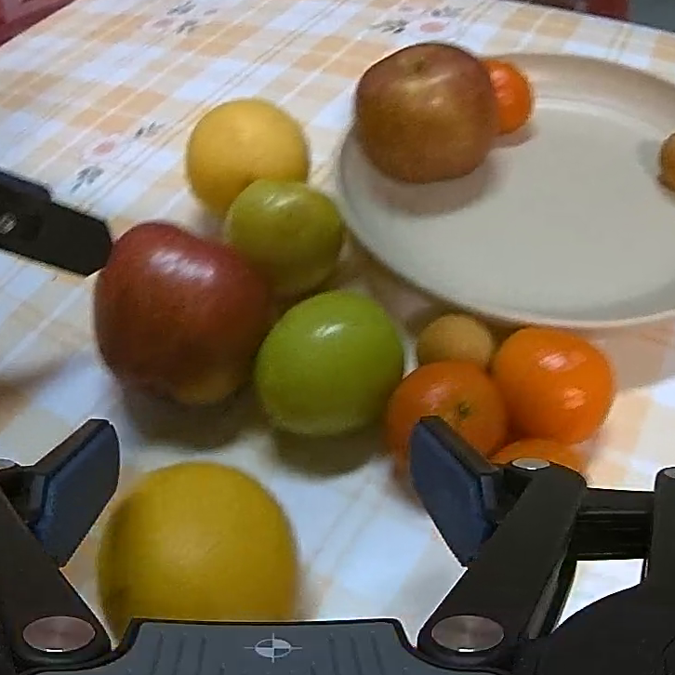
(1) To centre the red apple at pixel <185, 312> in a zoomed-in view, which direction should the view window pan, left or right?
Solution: left
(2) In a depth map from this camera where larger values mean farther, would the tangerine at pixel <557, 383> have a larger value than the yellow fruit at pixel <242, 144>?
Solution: no
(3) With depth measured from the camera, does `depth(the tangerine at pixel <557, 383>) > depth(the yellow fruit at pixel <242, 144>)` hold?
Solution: no
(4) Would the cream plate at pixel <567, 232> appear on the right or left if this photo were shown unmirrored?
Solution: right
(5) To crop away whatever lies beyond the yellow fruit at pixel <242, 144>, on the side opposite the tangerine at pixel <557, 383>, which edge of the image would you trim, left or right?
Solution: left
